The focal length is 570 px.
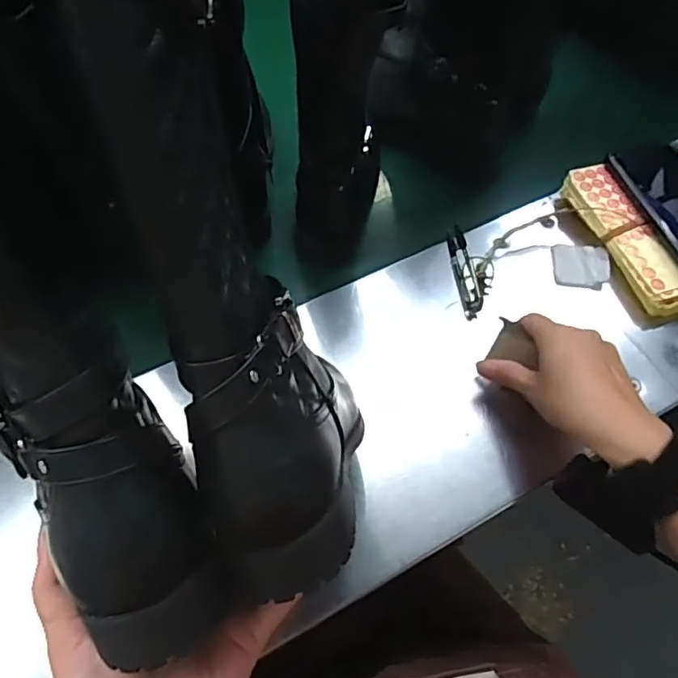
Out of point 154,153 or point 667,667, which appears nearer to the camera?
point 154,153

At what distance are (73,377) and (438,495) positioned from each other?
0.971ft

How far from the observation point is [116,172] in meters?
0.208

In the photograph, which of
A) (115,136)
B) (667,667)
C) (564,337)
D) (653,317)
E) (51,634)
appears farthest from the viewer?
(667,667)

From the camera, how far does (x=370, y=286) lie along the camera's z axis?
0.927 m

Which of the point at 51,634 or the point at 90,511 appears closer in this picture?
the point at 90,511

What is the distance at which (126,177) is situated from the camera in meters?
0.208

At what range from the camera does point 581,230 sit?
57.2 cm

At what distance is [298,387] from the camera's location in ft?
0.947

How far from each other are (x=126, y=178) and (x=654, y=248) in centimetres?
48.9

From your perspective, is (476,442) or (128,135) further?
(476,442)

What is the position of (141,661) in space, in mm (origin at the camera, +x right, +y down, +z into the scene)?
(-84, 136, 241)

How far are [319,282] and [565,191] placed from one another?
26.8cm

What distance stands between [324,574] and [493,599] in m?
0.418

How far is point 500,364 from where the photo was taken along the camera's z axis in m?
0.447

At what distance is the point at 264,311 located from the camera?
0.916ft

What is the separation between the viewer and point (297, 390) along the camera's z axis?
11.24 inches

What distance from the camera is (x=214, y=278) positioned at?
242 millimetres

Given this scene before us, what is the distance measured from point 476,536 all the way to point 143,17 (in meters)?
1.115

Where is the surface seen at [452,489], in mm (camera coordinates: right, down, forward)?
(87, 116, 436)

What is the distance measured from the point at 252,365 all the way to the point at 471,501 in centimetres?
25.9

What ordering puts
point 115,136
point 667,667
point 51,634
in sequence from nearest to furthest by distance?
point 115,136
point 51,634
point 667,667

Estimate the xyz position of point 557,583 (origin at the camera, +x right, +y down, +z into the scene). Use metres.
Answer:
(0.431, 0.482, 1.121)
